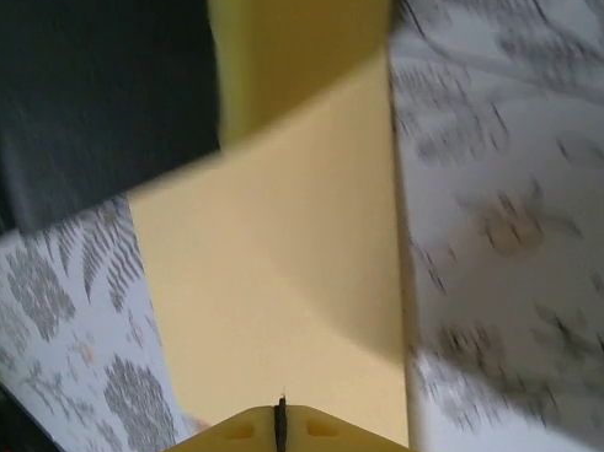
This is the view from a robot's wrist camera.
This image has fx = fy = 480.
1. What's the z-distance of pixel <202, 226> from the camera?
140 mm
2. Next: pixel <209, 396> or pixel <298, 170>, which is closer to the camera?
pixel <298, 170>
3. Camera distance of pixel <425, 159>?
94 mm
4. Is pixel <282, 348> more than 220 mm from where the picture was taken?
nope
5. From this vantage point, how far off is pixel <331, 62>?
78 mm
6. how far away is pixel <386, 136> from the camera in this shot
97 mm
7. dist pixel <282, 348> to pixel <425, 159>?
68 mm
